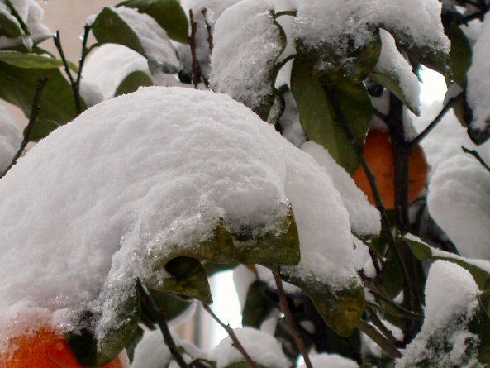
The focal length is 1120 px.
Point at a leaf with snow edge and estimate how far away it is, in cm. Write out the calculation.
Pixel: (327, 115)
Endpoints: (295, 60), (359, 164)
Span in pixels = √((359 − 295)² + (164 − 60)²) = 122 px
True span ≈ 7.1 cm
Depth = focal length × true span / span in pixels = 1120 × 7.1 / 122 = 65.2 cm
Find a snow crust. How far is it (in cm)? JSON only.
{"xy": [132, 210], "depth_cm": 46.1}
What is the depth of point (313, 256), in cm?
48.1
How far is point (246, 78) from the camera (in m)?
0.597
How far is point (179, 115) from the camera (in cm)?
49.0
